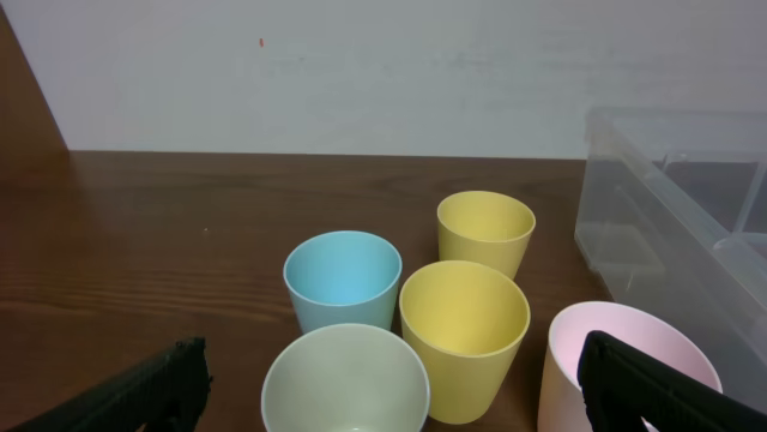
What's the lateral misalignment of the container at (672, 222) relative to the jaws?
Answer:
Right 0.168 meters.
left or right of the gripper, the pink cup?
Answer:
Right.
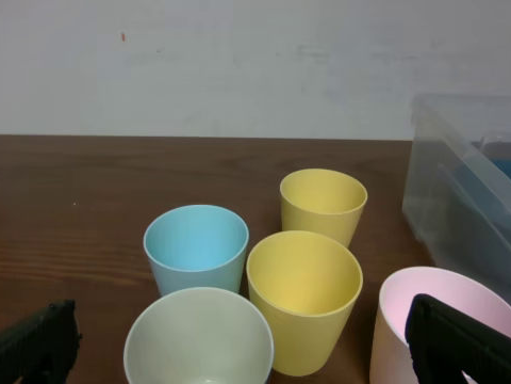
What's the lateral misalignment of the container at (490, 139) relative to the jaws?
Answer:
Right 0.285 meters.
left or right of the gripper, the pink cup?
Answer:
Right.
